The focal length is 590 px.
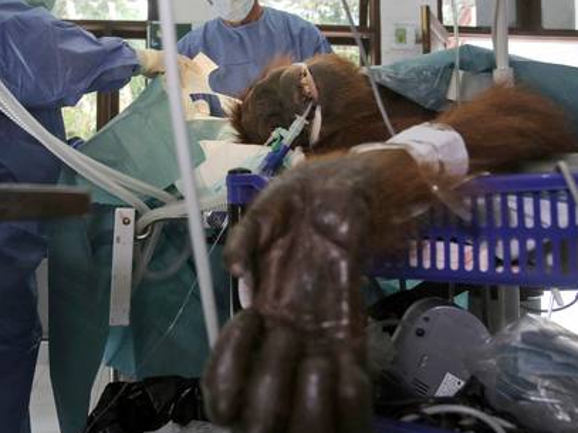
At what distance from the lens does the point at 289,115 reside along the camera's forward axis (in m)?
0.90

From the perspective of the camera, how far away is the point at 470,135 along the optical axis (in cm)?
70

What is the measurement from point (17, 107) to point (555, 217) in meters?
0.71

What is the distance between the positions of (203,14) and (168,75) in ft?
8.91

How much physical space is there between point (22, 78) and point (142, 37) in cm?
236

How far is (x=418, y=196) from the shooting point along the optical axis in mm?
554

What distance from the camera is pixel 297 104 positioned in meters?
0.89

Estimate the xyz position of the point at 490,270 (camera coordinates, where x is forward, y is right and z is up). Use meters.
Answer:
(0.52, 0.17, -0.05)

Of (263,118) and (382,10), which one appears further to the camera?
(382,10)

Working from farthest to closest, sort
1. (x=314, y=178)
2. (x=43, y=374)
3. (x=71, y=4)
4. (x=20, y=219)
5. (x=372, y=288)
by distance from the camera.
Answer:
(x=71, y=4)
(x=43, y=374)
(x=372, y=288)
(x=314, y=178)
(x=20, y=219)

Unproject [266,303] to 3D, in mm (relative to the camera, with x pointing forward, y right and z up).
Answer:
(416, -16, -61)

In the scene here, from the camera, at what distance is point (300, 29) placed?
1628mm

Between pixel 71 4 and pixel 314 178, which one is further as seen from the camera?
pixel 71 4

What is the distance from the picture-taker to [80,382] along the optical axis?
3.03 ft

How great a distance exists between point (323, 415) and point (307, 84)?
2.07 feet

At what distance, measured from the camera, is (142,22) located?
3.16m

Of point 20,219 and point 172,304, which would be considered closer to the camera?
point 20,219

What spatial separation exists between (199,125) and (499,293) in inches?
22.4

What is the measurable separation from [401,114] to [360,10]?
271 cm

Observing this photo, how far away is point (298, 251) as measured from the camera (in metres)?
0.42

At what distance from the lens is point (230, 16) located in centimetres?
160

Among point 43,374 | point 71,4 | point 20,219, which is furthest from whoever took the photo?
point 71,4

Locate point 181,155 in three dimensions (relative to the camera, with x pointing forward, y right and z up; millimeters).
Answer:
(503, -94, 53)
